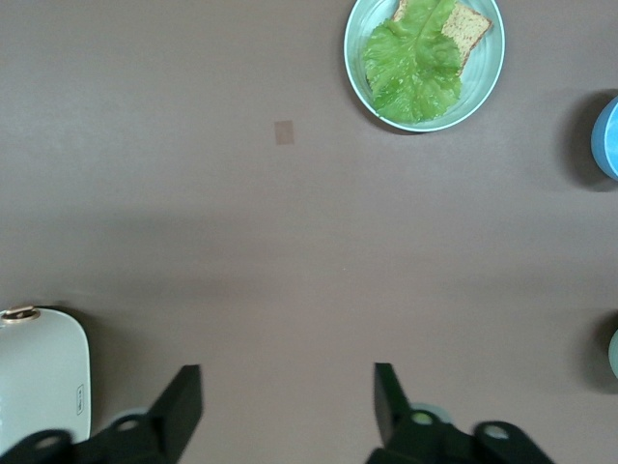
pixel [362, 101] distance from lens: 457 mm
pixel [396, 424] distance from lens: 111 mm
pixel [458, 166] distance from lens: 501 mm
pixel [473, 115] distance from lens: 491 mm
pixel [310, 95] distance from lens: 482 mm
pixel [498, 362] distance from lens: 550 mm
